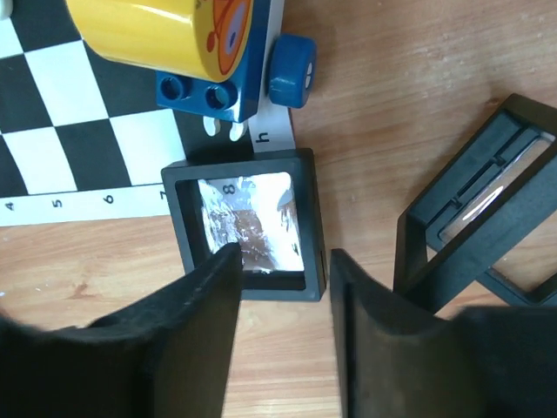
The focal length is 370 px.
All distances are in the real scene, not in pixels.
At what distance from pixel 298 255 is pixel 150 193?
0.088 meters

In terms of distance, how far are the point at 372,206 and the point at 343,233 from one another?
0.81 inches

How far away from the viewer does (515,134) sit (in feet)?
0.440

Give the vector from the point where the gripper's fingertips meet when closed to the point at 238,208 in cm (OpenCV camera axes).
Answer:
(-2.2, -1.7, 4.1)

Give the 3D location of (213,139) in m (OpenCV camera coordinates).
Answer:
(-0.031, -0.034, 0.183)

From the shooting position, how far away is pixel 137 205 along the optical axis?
0.212 meters

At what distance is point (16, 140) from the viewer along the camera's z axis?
0.217m

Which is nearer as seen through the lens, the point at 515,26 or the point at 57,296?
the point at 515,26

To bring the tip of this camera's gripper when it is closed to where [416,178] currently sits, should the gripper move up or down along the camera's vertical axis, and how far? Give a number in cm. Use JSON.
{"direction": "up", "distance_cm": 3.1}

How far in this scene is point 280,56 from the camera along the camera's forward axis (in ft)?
0.447

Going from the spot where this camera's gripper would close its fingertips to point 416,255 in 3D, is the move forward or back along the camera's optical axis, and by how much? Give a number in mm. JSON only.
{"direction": "back", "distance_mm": 18}

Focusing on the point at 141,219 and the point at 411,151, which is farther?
the point at 141,219

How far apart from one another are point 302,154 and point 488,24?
8.5cm

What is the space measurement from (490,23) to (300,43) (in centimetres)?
7.1

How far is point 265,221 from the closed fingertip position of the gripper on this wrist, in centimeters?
4.1

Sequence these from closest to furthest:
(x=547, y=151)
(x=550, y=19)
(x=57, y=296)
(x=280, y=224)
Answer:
1. (x=547, y=151)
2. (x=550, y=19)
3. (x=280, y=224)
4. (x=57, y=296)

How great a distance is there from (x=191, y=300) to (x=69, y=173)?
0.164 metres

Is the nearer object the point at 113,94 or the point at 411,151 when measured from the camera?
the point at 411,151

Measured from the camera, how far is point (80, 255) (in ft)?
0.797

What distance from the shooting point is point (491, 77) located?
0.140m

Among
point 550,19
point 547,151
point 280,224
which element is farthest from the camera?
point 280,224

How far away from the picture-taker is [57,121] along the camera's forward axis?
0.669ft

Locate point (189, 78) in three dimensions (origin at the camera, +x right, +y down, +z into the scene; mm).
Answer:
(-29, -43, 123)

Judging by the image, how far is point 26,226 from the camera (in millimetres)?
247

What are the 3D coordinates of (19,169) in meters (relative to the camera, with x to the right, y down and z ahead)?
(-0.151, -0.023, 0.225)

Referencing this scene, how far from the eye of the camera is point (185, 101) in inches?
5.02
